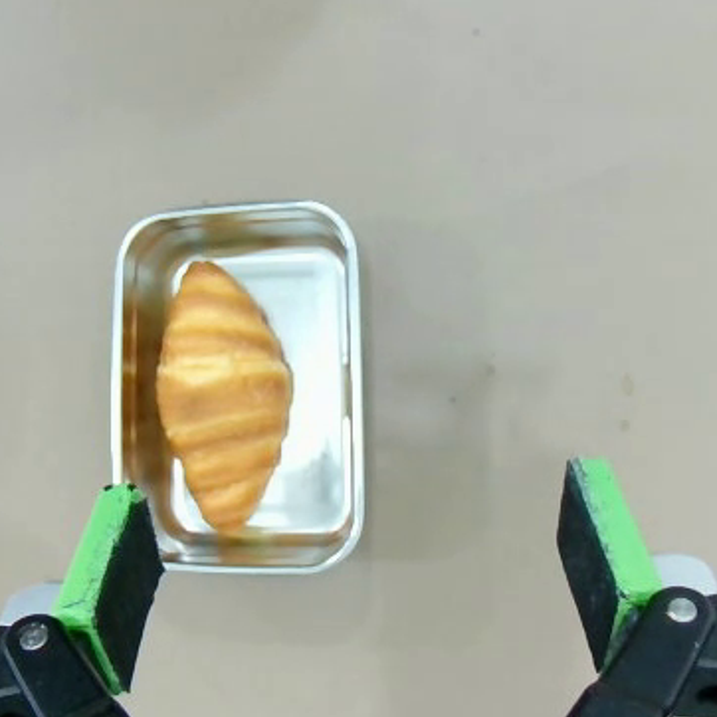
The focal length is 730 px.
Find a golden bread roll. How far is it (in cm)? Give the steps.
Pixel: (222, 379)
Edge pixels: (223, 270), (223, 529)
Apparent span = 529 − 270 = 259 px
Actual span ≈ 13.9 cm
Depth = focal length × actual span ÷ apparent span = 730 × 13.9 ÷ 259 = 39.2 cm
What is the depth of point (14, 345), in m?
0.426
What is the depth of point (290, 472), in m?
0.392
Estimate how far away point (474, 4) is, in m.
0.418
